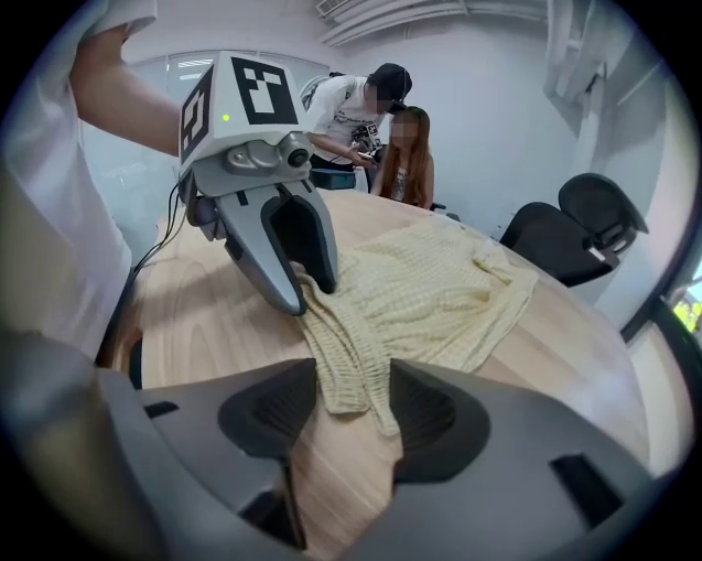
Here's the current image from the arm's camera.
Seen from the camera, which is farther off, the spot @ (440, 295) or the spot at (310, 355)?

The spot @ (440, 295).

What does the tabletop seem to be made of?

It seems to be made of light-coloured wood or a wood-look laminate.

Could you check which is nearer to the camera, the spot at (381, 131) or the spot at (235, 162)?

The spot at (235, 162).

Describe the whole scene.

Grey grippers are handling a pale yellow knitted garment on a table in a white-walled room. A gripper with black-and-white square markers is next to someone's arm on the left. In the background, a person in a black cap leans beside a person with long reddish-brown hair, and black chairs are on the right.

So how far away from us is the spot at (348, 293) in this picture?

15.2 cm.

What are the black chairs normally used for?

Sitting on

